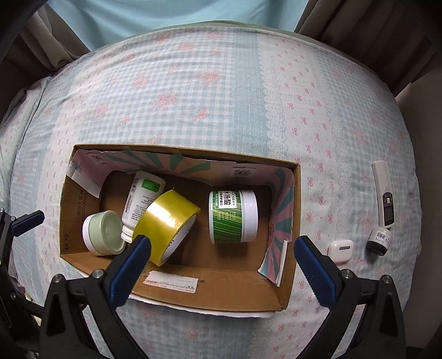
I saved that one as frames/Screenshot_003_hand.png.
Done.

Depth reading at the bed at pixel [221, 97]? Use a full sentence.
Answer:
Relative to the camera, the bed at pixel [221, 97] sits at a depth of 296 millimetres.
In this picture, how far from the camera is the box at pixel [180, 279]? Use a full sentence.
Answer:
The estimated depth of the box at pixel [180, 279] from the camera is 192 millimetres.
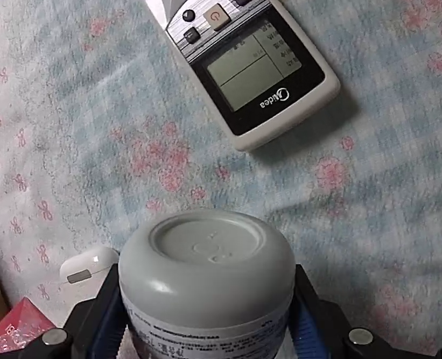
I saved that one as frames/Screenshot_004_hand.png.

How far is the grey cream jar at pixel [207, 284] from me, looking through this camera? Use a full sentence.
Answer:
From the viewpoint of this photo, the grey cream jar at pixel [207, 284] is 81 millimetres away.
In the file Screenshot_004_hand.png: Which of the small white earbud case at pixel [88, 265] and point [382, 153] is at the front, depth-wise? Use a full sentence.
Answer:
The small white earbud case at pixel [88, 265] and point [382, 153] differ in depth, and the closer of them is point [382, 153].
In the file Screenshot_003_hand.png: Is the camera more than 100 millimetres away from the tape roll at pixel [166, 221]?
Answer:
yes
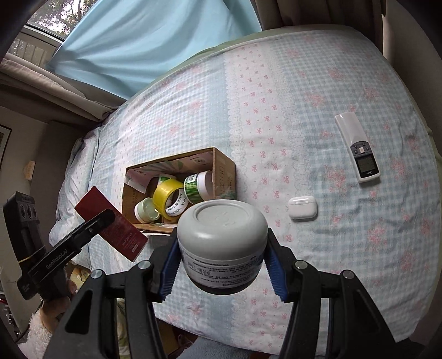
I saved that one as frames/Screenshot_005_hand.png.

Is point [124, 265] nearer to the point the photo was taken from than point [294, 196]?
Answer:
no
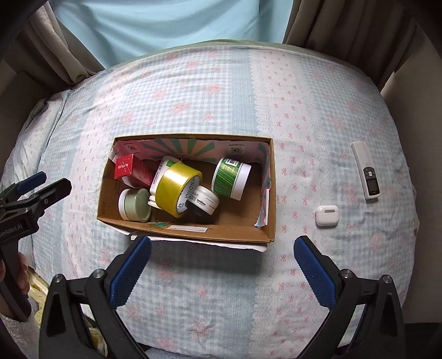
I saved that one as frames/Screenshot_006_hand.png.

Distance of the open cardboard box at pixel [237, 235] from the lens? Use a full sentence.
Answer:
The distance from the camera to the open cardboard box at pixel [237, 235] is 256 millimetres.
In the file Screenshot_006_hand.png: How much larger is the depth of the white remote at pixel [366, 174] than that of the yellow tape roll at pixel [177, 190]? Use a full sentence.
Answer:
The depth gap between the yellow tape roll at pixel [177, 190] and the farther white remote at pixel [366, 174] is 47 millimetres.
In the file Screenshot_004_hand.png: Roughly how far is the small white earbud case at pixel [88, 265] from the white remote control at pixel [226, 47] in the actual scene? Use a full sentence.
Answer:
The estimated distance from the white remote control at pixel [226, 47] to the small white earbud case at pixel [88, 265] is 156 millimetres.
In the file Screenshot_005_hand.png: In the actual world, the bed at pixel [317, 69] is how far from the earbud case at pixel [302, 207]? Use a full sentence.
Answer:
The distance of the bed at pixel [317, 69] from the earbud case at pixel [302, 207] is about 384 millimetres.
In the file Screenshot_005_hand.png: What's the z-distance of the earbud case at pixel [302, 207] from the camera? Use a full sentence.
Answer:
Seen from the camera, the earbud case at pixel [302, 207] lies at a depth of 302 millimetres.
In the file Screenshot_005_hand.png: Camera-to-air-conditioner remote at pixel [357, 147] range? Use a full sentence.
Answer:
Along the camera's viewing axis, the air-conditioner remote at pixel [357, 147] is 255 millimetres out.
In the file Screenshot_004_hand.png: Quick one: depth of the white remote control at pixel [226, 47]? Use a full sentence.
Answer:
The distance from the camera to the white remote control at pixel [226, 47] is 150 millimetres.
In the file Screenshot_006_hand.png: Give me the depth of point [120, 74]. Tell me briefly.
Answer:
The distance from the camera to point [120, 74] is 492 millimetres.
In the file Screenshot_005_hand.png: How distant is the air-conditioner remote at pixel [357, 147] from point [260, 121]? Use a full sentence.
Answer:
Measured in 3D, the distance from point [260, 121] to the air-conditioner remote at pixel [357, 147] is 237 millimetres.
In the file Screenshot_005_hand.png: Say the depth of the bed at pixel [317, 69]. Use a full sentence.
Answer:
From the lens, the bed at pixel [317, 69] is about 325 millimetres away.
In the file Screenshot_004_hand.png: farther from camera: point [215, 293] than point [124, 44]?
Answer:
no
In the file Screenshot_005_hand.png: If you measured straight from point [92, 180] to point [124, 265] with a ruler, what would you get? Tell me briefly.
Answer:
The distance of point [92, 180] from point [124, 265] is about 604 millimetres.
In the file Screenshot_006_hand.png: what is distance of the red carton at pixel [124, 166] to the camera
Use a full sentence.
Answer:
The red carton at pixel [124, 166] is at a depth of 268 millimetres.
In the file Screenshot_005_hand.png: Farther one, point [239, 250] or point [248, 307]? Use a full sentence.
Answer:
Comparing point [248, 307] and point [239, 250], the more distant object is point [248, 307].
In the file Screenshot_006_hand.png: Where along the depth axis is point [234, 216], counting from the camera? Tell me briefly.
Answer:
Point [234, 216] lies at roughly 334 millimetres from the camera.
